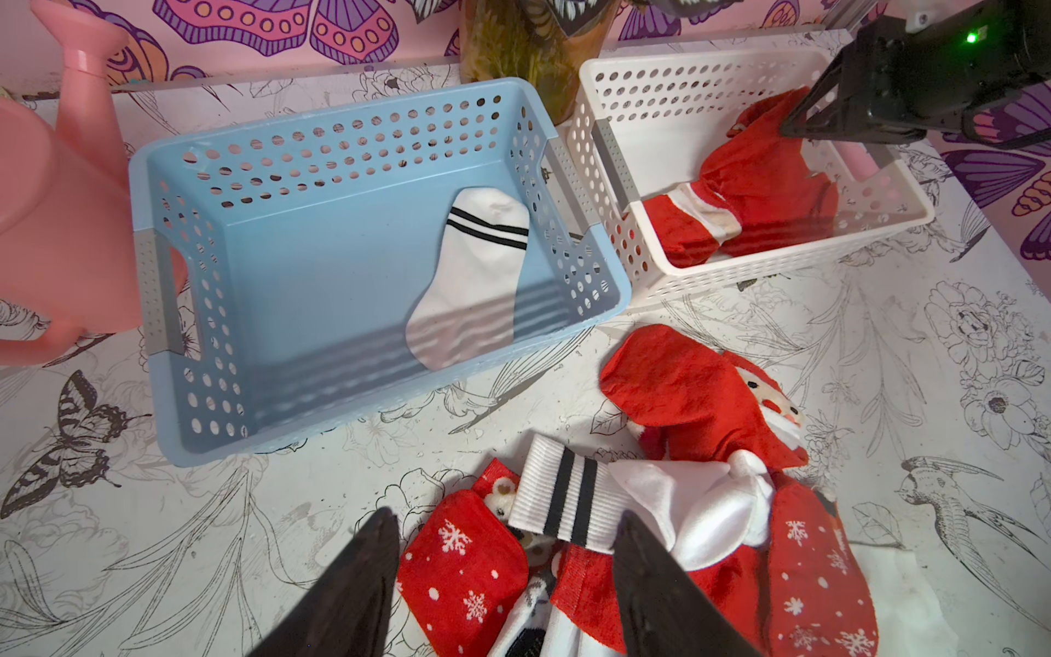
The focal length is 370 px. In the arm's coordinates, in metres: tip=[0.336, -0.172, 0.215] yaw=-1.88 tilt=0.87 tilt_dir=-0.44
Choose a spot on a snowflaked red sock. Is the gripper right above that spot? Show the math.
Snowflaked red sock: at (460, 569)
Where the gripper would land: (469, 500)
Offset right in the image ≈ -0.004 m
Offset up in the image ≈ -0.039 m
Image right, in the arm's axes = (cos(yaw), sin(yaw)) = (cos(-1.88), sin(-1.88)) = (-0.304, -0.953)
Image up, in the arm's axes = (-sin(yaw), cos(yaw)) = (0.953, -0.304)
Move = offset right × image right + offset up × image up = -0.004 × (-0.304, -0.953) + (-0.039) × (0.953, -0.304) = (-0.036, 0.016) m
Goal = tip + move = (0.336, -0.172) + (-0.036, 0.016) = (0.300, -0.156) m
Distance to move = √((-0.036)² + 0.016²) = 0.039 m
Lined up (within 0.02 m)? 0.039 ≥ 0.02, so no
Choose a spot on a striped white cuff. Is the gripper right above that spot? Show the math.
Striped white cuff: at (562, 500)
Where the gripper would land: (469, 500)
Offset right in the image ≈ 0.064 m
Offset up in the image ≈ 0.000 m
Image right, in the arm's axes = (cos(yaw), sin(yaw)) = (cos(-1.88), sin(-1.88)) = (-0.304, -0.953)
Image up, in the arm's axes = (-sin(yaw), cos(yaw)) = (0.953, -0.304)
Move = offset right × image right + offset up × image up = 0.064 × (-0.304, -0.953) + 0.000 × (0.953, -0.304) = (-0.019, -0.061) m
Goal = tip + move = (0.336, -0.172) + (-0.019, -0.061) = (0.317, -0.233) m
Distance to move = √((-0.019)² + (-0.061)²) = 0.064 m
Lined up (within 0.02 m)? 0.064 ≥ 0.02, so no
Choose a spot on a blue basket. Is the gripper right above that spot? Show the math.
Blue basket: at (319, 119)
Where the gripper would land: (469, 500)
Offset right in the image ≈ -0.124 m
Offset up in the image ≈ 0.249 m
Image right, in the arm's axes = (cos(yaw), sin(yaw)) = (cos(-1.88), sin(-1.88)) = (-0.304, -0.953)
Image up, in the arm's axes = (-sin(yaw), cos(yaw)) = (0.953, -0.304)
Move = offset right × image right + offset up × image up = -0.124 × (-0.304, -0.953) + 0.249 × (0.953, -0.304) = (0.275, 0.042) m
Goal = tip + move = (0.336, -0.172) + (0.275, 0.042) = (0.611, -0.130) m
Distance to move = √(0.275² + 0.042²) = 0.278 m
Lined up (within 0.02 m)? 0.278 ≥ 0.02, so no
